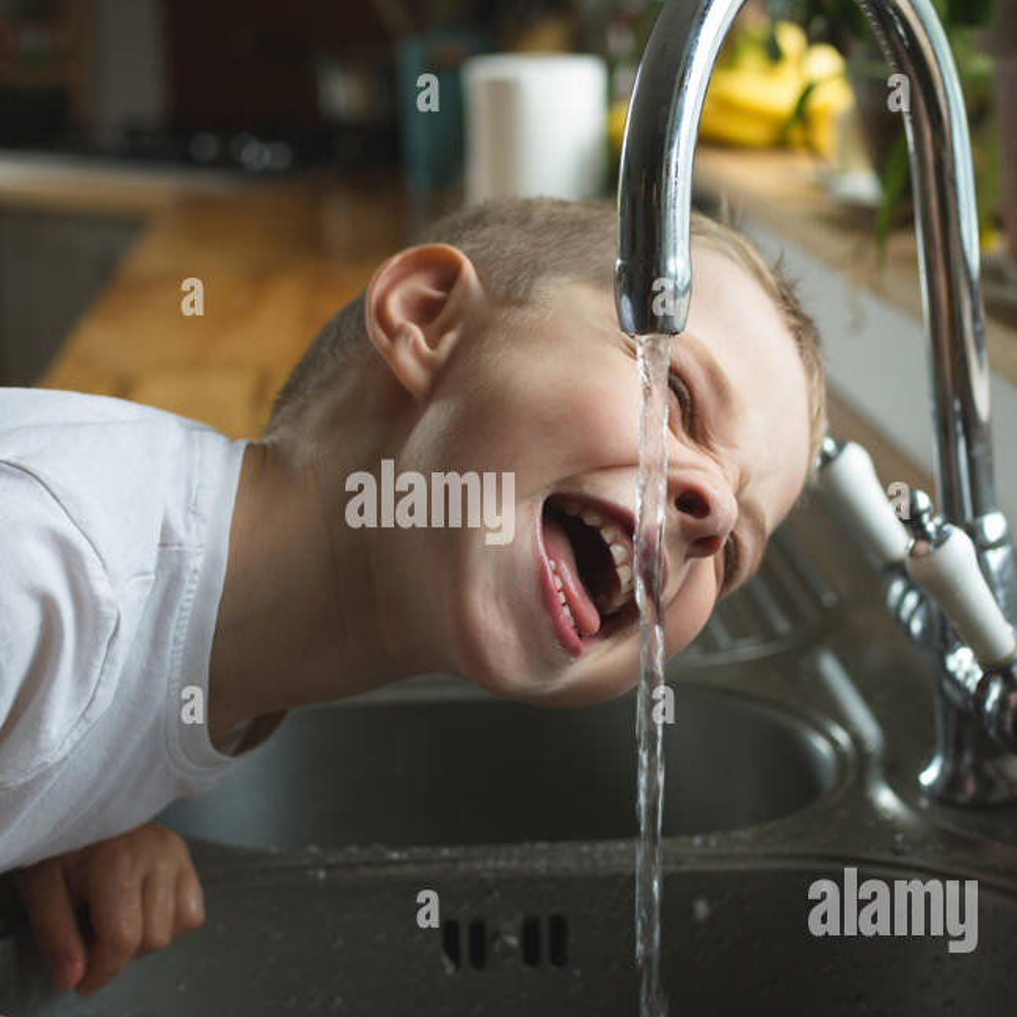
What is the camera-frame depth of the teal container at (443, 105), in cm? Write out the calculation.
Edges: (437, 32), (437, 200)
Actual span across the view ≈ 27.2 cm
Span in the image = 200 − 32 = 168 px
Focal length ≈ 1770 px
Distance = focal length × actual span / span in the image = 1770 × 27.2 / 168 = 286.6 cm
